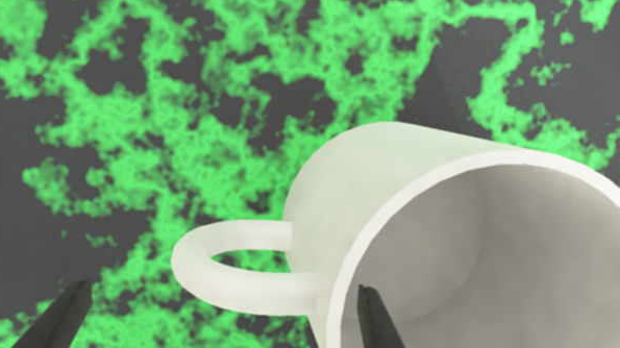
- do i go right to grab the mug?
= yes
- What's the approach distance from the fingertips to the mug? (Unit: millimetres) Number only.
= 106
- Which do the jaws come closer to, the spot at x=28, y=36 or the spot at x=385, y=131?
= spot at x=385, y=131
